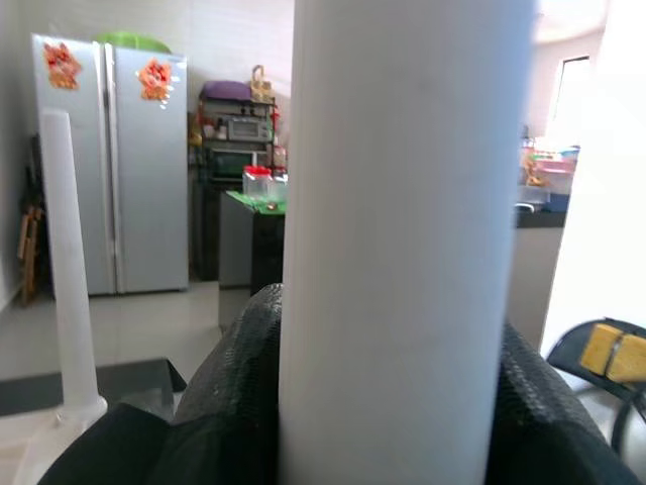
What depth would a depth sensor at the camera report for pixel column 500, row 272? about 58 mm
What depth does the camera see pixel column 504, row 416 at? about 62 mm
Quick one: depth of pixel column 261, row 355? about 67 mm
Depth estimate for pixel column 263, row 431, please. about 61 mm
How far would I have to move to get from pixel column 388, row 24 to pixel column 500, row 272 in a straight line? about 37 mm
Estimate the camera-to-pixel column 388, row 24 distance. about 53 mm
